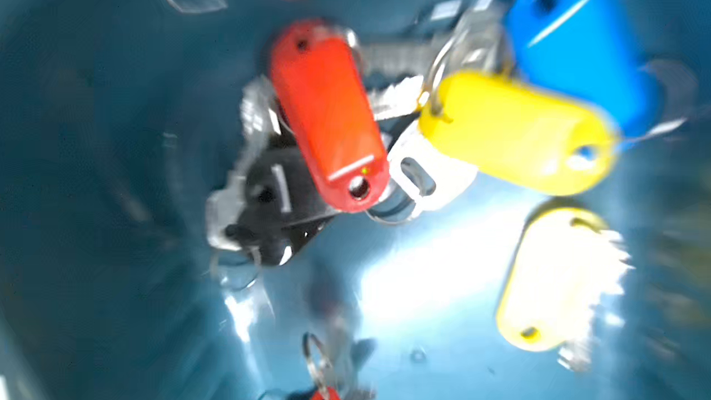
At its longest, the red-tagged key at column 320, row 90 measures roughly 4.8cm.
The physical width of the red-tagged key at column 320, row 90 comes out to 2.0cm.
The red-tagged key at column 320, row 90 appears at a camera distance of 8.8cm.
